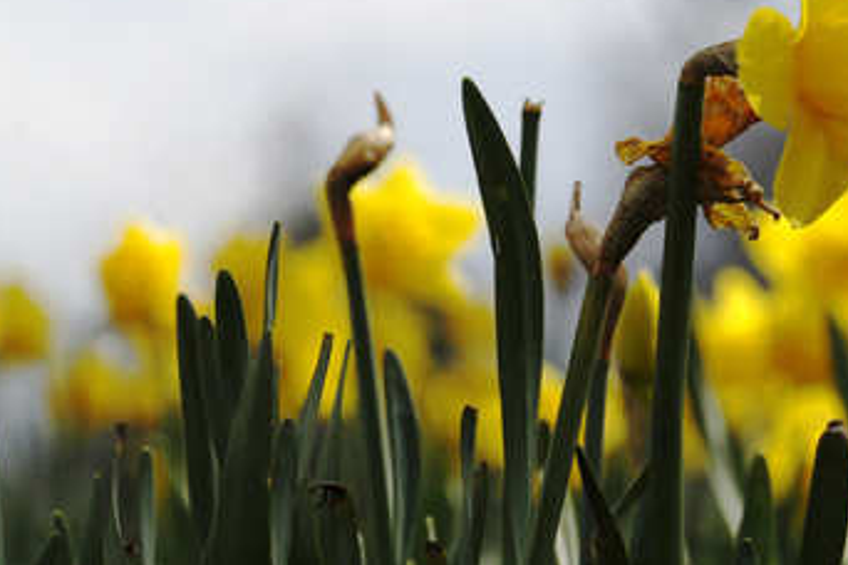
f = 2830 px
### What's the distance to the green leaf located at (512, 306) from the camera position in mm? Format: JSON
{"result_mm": 647}

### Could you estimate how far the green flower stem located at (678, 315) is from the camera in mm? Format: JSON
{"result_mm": 605}

